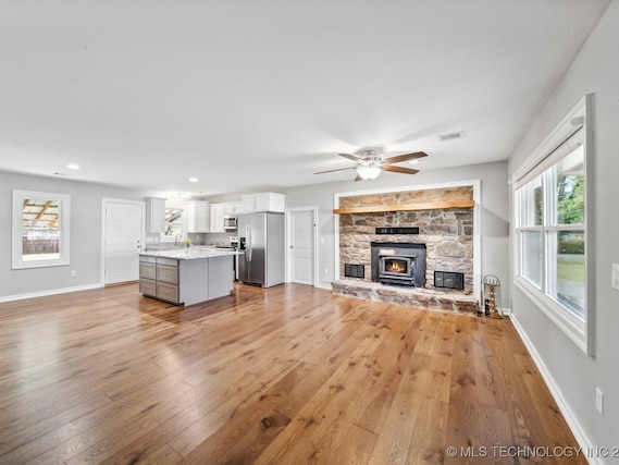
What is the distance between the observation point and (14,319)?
11.7ft

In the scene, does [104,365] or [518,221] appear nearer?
[104,365]

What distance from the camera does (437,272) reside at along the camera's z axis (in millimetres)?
4847

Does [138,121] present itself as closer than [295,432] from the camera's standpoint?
No

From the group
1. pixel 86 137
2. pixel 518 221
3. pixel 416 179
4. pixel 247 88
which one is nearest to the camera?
pixel 247 88

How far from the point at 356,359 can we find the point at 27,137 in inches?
177

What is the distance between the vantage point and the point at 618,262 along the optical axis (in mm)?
1377

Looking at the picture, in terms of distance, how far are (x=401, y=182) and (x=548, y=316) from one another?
3.28m

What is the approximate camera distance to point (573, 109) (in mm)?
1762

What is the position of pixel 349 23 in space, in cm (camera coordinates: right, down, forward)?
(21, -112, 141)

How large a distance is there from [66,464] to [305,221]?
17.8 ft

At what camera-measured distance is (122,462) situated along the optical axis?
1.40m

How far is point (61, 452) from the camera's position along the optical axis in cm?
145

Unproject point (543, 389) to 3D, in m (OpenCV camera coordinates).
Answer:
(1.92, 1.30, 2.25)

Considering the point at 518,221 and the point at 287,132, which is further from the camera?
the point at 518,221

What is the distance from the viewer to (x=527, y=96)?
2258 mm

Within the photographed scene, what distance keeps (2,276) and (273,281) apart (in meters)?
5.14

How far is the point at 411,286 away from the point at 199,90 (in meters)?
4.67

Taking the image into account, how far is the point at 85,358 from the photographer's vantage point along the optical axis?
2.53 meters

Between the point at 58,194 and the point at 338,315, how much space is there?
6.21 metres

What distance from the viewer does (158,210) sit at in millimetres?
6794

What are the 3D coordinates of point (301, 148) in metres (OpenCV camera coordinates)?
(-0.12, -1.12, 3.47)

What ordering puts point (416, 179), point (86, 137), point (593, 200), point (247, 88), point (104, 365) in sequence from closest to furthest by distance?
point (593, 200), point (247, 88), point (104, 365), point (86, 137), point (416, 179)
